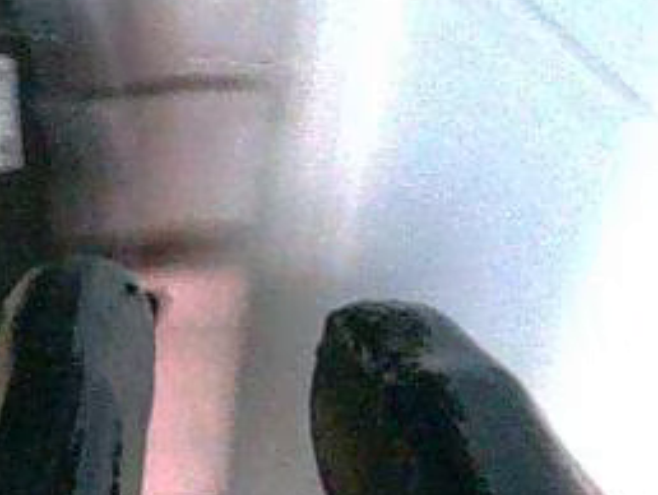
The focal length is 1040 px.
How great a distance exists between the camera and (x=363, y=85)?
11.66 inches

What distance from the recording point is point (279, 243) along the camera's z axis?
1.137 ft

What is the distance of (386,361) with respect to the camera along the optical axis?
8.5 centimetres

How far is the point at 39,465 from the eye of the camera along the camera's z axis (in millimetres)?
65

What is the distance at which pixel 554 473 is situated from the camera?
0.073m
